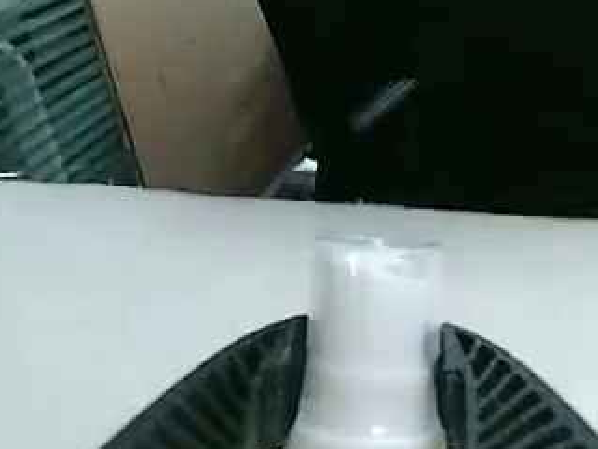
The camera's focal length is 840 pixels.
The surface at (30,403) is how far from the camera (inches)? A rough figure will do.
approximately 14 inches
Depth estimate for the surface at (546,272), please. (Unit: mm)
approximately 384 millimeters
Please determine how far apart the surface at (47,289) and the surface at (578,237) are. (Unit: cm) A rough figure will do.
approximately 26 centimeters
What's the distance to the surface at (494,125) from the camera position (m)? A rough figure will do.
approximately 0.55 meters
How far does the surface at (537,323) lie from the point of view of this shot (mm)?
approximately 352 millimeters
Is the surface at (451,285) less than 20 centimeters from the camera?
nope
